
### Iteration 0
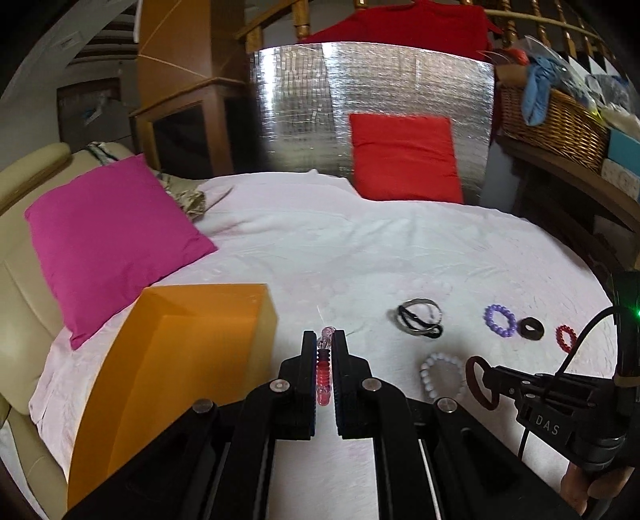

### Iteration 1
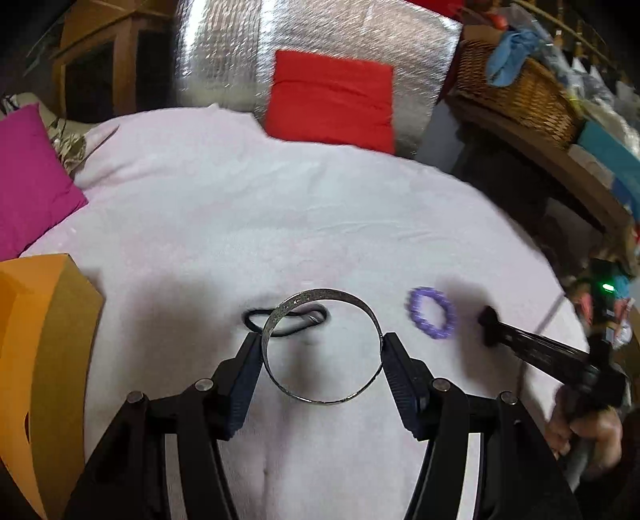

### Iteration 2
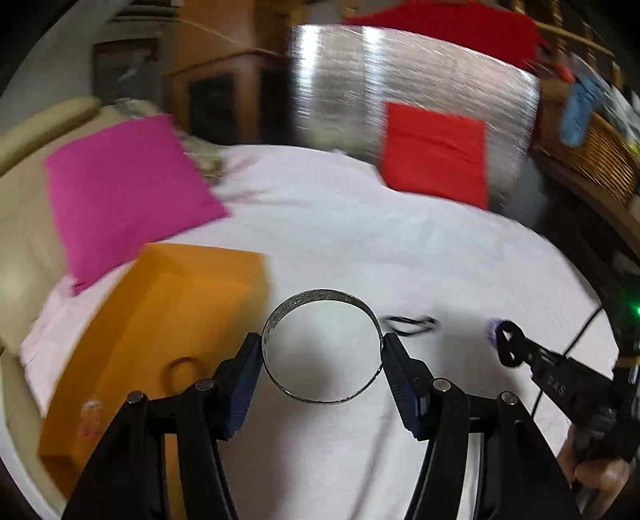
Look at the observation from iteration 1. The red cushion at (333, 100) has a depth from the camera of 59.3 cm.
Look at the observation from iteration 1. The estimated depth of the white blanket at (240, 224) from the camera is 26.8 cm.
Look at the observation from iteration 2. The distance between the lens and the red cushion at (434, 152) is 69.6 cm.
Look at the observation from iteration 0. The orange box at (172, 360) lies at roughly 26.7 cm from the camera.
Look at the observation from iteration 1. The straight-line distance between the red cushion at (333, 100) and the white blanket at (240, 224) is 57.6 cm.
